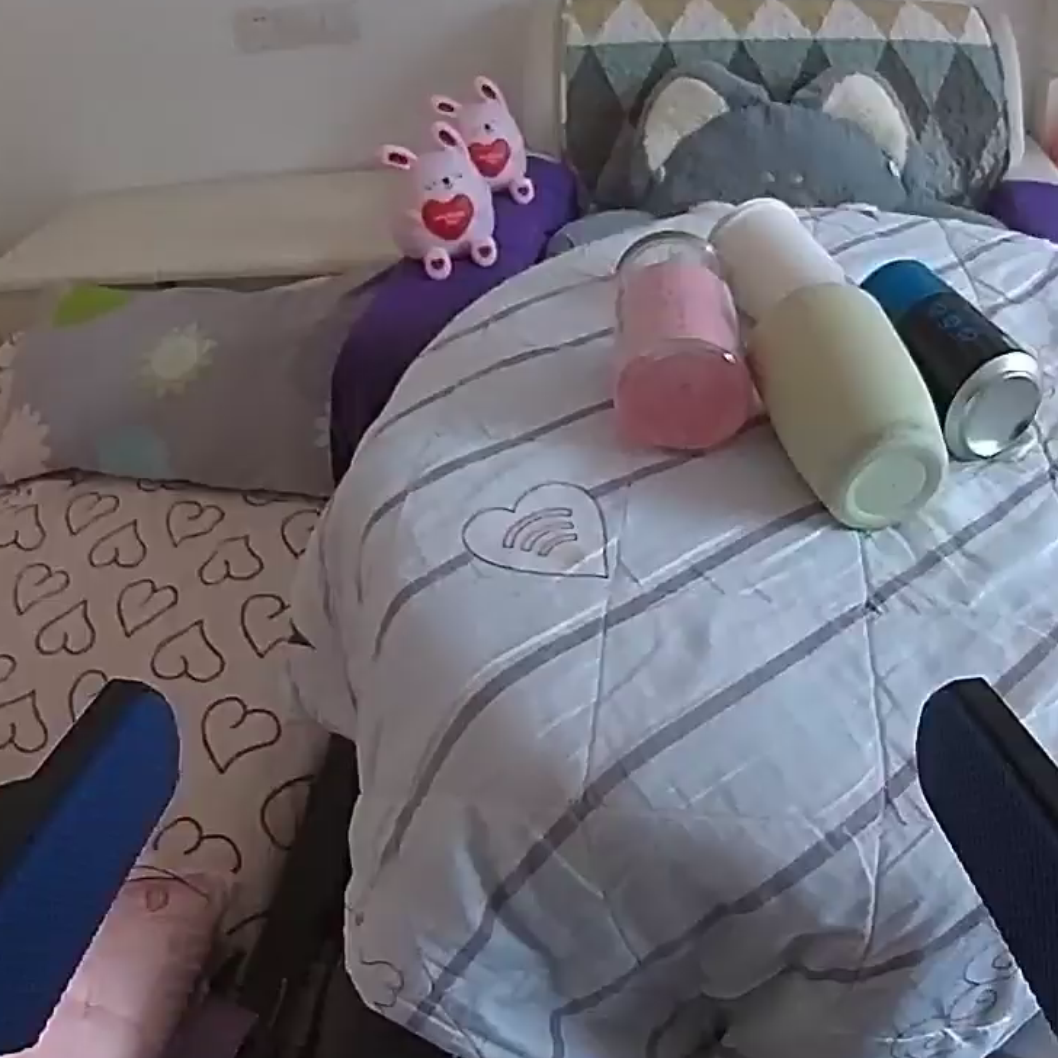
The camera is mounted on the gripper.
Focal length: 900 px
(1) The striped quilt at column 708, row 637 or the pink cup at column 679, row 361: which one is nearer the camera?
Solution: It looks like the striped quilt is nearer.
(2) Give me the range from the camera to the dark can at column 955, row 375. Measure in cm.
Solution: The camera is 40.0 centimeters from the dark can at column 955, row 375.
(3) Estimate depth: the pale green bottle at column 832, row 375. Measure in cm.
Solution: 38.7 centimeters or so.
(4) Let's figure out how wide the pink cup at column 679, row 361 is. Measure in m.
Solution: I'd put it at 0.064 meters.
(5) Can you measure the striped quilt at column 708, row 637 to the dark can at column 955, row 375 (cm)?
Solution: Around 18.1 centimeters.
